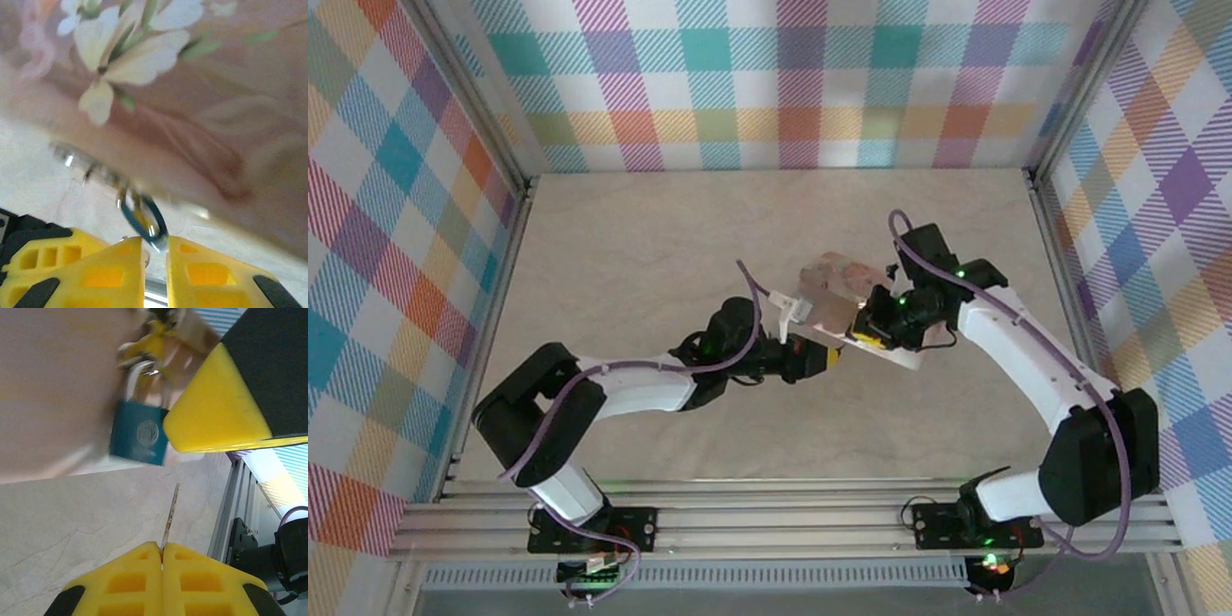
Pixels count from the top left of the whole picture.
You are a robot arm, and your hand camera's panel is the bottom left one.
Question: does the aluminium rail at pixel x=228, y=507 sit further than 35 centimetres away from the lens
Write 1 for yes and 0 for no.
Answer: 1

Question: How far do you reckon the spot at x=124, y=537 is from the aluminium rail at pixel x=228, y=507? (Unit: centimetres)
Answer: 26.5 centimetres

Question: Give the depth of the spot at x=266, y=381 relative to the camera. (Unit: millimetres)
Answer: 77 millimetres

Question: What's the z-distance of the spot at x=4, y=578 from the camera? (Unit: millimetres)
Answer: 169 millimetres

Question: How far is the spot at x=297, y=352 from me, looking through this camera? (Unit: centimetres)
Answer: 7.5 centimetres

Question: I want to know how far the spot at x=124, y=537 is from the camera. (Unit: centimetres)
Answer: 25.7 centimetres

